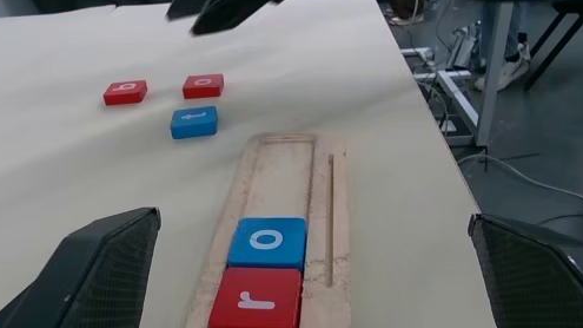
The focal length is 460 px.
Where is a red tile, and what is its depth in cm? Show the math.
Position in the image: (257, 302)
Endpoints: (214, 302), (300, 305)
Size in pixels = sqrt((300 - 214)^2 + (305 - 302)^2) = 86 px
Actual size: about 3.0 cm
Distance from the camera = focal length * actual size / size in pixels = 460 * 3.0 / 86 = 16.0 cm
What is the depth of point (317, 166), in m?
0.244
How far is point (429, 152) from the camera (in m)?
0.262
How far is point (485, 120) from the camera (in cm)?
158.7
